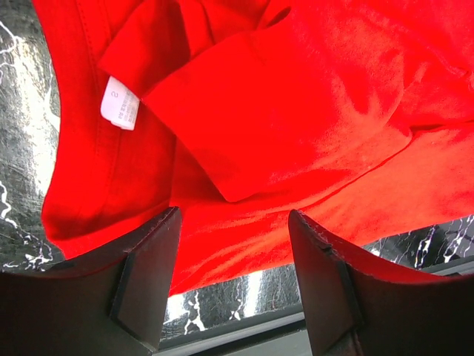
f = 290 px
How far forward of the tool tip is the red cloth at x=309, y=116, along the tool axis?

Roughly 5.1cm

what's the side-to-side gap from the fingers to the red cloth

Right by 4.2cm

